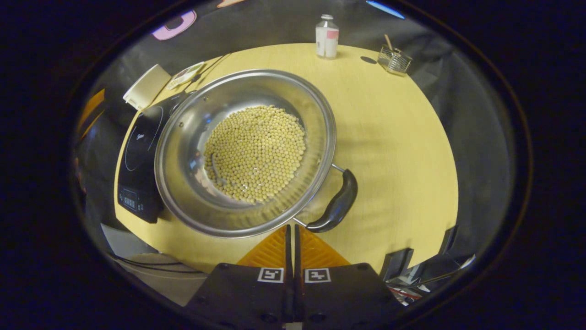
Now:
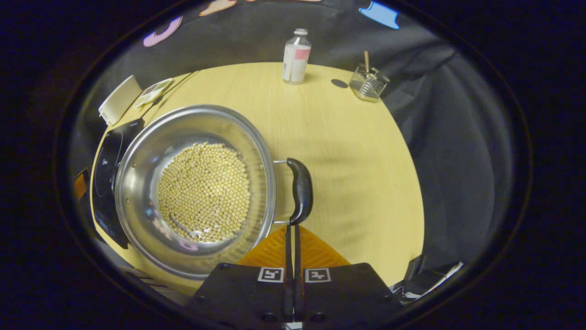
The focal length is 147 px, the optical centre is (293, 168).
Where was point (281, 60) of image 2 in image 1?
[312, 40]
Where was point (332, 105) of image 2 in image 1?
[366, 77]
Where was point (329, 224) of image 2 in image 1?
[376, 174]
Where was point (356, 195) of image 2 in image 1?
[397, 150]
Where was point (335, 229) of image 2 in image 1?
[382, 179]
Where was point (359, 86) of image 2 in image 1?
[386, 63]
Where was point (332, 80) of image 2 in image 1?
[361, 57]
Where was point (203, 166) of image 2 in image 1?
[256, 124]
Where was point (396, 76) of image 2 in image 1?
[417, 57]
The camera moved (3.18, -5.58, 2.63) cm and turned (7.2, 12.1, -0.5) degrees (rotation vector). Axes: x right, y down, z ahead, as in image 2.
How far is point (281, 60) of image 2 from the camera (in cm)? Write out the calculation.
Match in image 1: (312, 40)
Lens distortion: too large to triangulate
Estimated depth ≈ 39.3 cm
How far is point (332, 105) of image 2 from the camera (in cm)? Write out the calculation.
Match in image 1: (366, 77)
Lens distortion: too large to triangulate
Estimated depth ≈ 31.6 cm
